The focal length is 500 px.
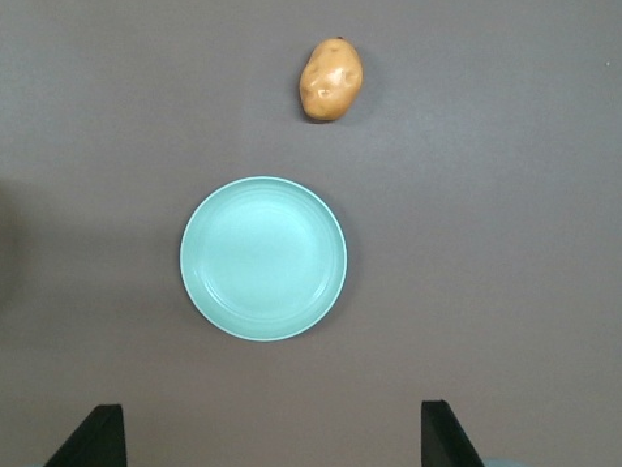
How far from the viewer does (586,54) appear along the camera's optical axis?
595 millimetres

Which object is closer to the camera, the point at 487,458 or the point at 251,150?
the point at 251,150

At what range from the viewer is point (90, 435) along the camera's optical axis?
121mm

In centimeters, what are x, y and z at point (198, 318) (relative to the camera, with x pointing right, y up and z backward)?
(-14.1, -10.7, -63.3)

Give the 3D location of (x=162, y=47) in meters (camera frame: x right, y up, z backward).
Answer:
(-0.177, 0.222, -0.593)

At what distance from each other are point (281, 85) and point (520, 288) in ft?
1.276

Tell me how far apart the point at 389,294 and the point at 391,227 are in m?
0.084

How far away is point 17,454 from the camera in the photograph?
2.143 ft

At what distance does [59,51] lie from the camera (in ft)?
1.945

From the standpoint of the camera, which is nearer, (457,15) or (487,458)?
(457,15)

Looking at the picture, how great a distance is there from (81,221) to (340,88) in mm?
355

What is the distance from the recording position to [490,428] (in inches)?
25.66

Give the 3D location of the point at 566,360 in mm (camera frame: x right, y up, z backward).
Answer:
(326, -163, -641)

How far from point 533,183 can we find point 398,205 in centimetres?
16.9

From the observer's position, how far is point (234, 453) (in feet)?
2.147

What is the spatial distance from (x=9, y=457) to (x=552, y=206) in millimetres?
764

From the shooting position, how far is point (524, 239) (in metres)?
0.622

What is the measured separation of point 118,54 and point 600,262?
0.645 m

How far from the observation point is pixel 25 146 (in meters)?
0.607

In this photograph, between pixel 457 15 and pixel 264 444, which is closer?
pixel 457 15

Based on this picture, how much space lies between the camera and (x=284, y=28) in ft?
1.938
